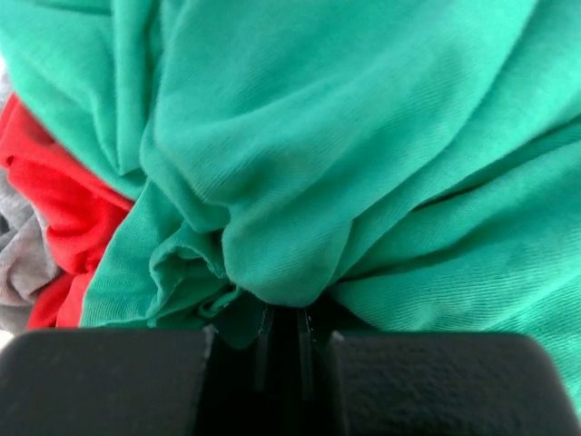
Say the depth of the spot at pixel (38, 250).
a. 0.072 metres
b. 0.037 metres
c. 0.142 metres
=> c.
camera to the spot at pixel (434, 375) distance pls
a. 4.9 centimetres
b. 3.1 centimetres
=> b.
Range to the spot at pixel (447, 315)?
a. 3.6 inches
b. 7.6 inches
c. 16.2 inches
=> a.
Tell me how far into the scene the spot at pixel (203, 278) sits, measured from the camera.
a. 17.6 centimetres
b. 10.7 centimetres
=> b.
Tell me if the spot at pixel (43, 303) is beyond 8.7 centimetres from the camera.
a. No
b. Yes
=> b.
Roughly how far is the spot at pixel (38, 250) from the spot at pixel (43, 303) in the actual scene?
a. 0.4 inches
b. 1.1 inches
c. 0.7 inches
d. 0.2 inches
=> b.
